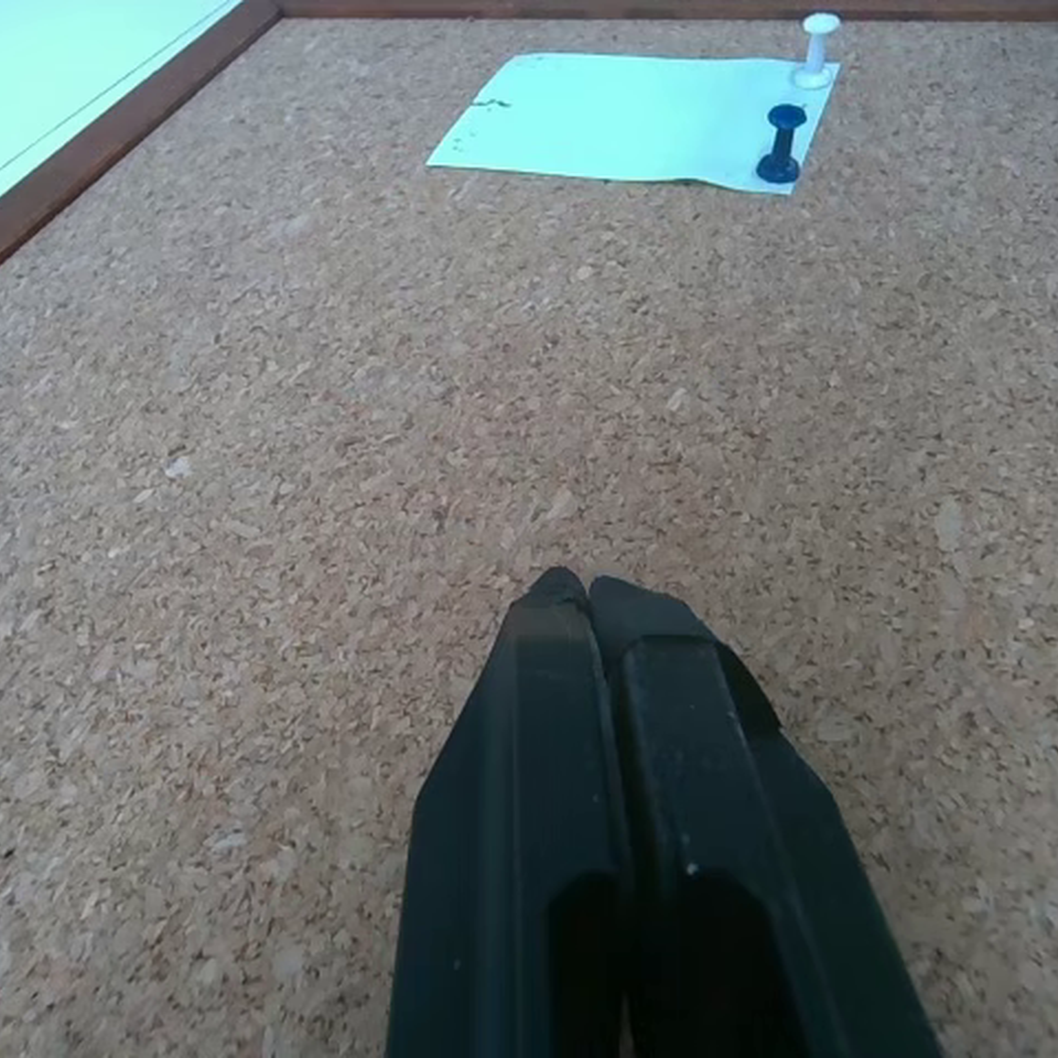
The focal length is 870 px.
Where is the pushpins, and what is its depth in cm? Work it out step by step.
Position in the image: (783, 148)
Edges: (776, 182), (785, 104)
Size in pixels = √((785 − 776)² + (182 − 104)²) = 79 px
Physical size ≈ 1.4 cm
Distance from the camera = focal length × physical size ÷ size in pixels = 870 × 1.4 ÷ 79 = 15.4 cm
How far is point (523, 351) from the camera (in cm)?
14.1
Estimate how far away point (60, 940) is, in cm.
9.3
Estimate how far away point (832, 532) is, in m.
0.11
